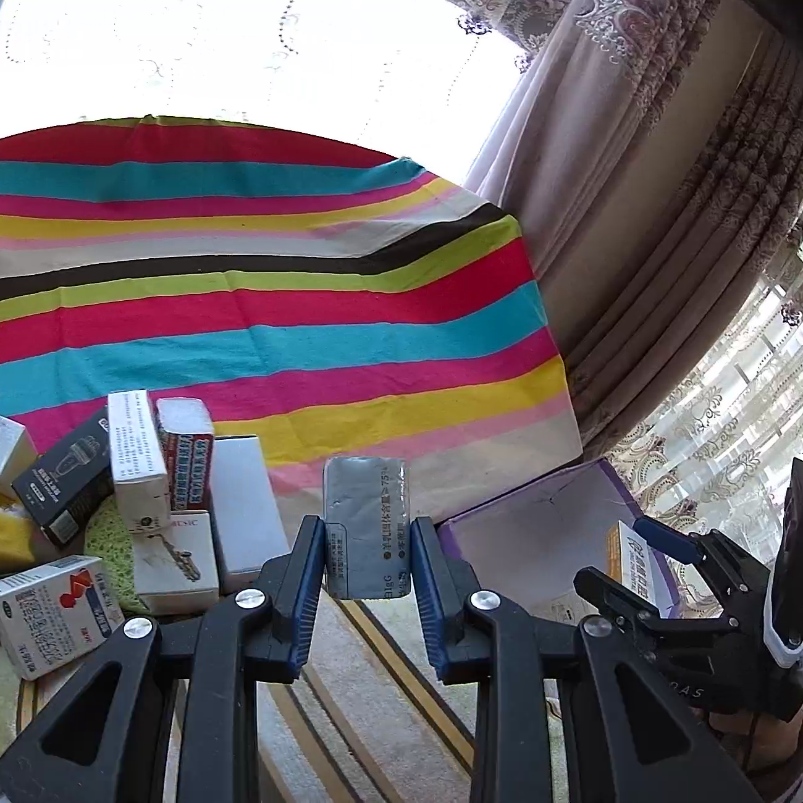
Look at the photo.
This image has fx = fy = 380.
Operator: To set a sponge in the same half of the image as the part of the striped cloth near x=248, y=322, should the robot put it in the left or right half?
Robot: left
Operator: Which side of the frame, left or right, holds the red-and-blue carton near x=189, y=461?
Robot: left
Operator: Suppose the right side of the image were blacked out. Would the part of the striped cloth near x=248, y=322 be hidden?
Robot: no
